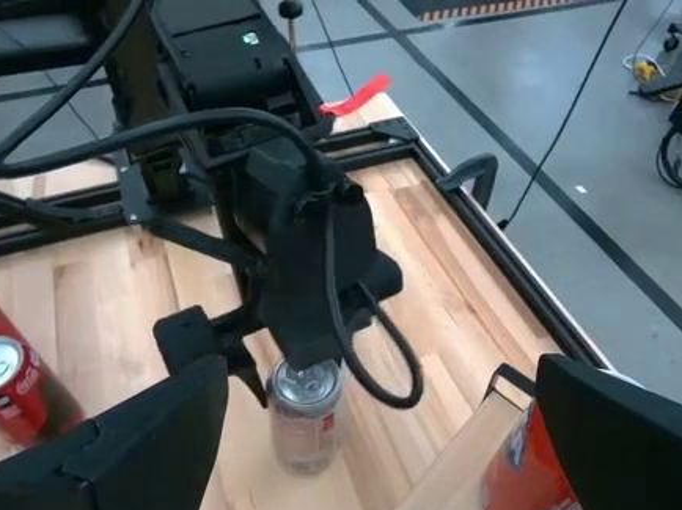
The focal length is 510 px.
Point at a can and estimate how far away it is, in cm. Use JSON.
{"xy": [304, 391], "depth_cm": 40.3}
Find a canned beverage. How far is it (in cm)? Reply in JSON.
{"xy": [7, 386], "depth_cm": 40.0}
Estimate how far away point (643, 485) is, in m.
0.075
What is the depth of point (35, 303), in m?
0.599
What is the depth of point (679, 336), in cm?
164.7
